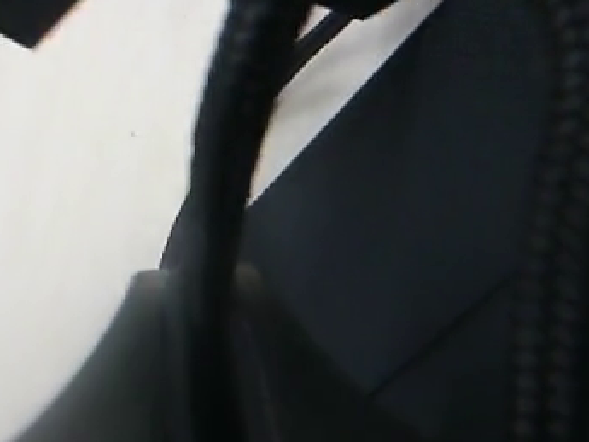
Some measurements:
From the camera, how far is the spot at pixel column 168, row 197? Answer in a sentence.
It's about 32.3 centimetres away.
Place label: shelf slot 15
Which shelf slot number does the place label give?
Slot 15
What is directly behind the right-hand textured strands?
A large dark surface
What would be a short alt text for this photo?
Blurry close-up of dark cords against dark and pale surfaces
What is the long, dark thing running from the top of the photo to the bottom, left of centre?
It looks like a thick black cable or cord.
